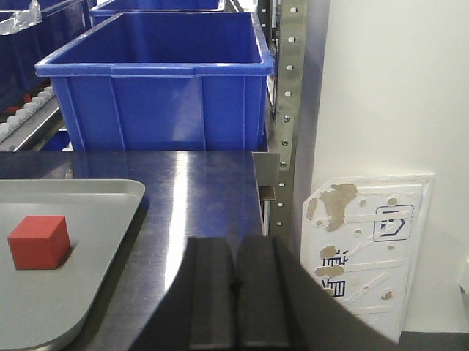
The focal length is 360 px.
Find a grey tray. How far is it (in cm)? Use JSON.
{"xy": [45, 303], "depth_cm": 29.7}
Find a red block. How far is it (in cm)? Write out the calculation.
Position in the image: (39, 240)
Edges: (38, 216), (38, 268)
Apparent size = 268 − 216 = 52 px
Real size ≈ 5.0 cm
Depth = focal length × real size / apparent size = 360 × 5.0 / 52 = 34.6 cm
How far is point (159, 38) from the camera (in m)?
0.909
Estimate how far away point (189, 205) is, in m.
0.443
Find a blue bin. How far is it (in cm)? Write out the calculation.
Position in the image: (155, 80)
Edges: (52, 81), (265, 80)
Apparent size = √((265 − 52)² + (81 − 80)²) = 213 px
Real size ≈ 31.8 cm
Depth = focal length × real size / apparent size = 360 × 31.8 / 213 = 53.7 cm
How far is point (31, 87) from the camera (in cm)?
86.6
